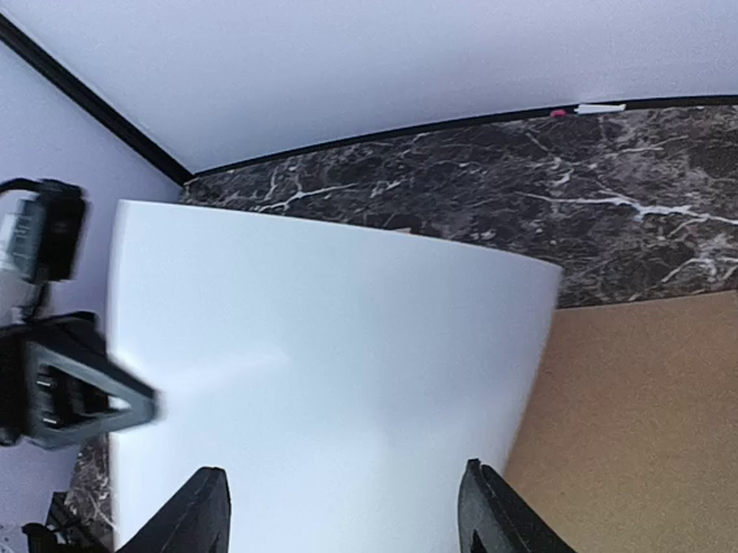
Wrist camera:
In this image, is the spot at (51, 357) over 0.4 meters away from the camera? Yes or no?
No
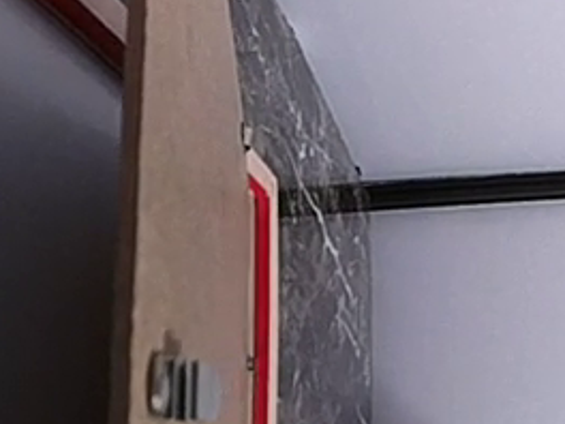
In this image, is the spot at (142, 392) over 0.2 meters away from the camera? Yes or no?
No
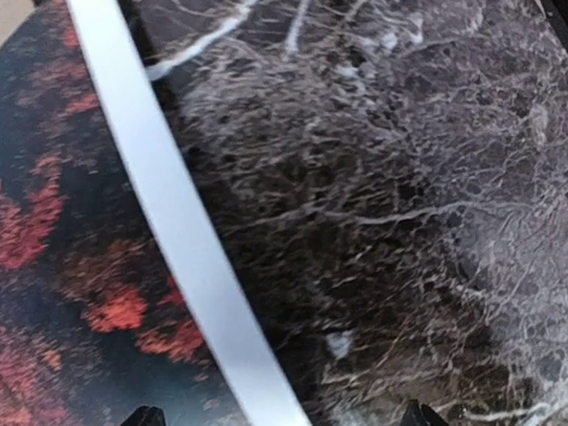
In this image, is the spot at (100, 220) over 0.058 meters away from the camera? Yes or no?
Yes
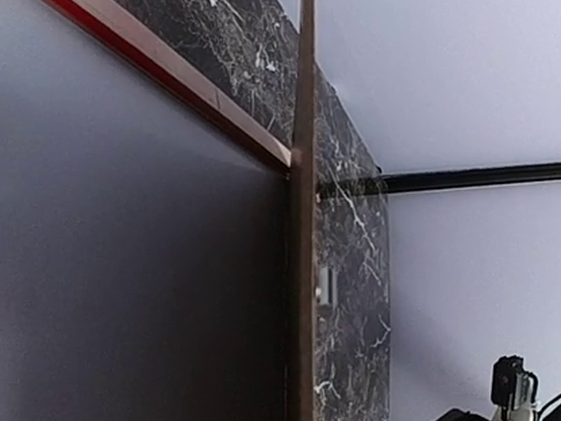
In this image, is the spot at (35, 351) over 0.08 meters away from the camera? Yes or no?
Yes
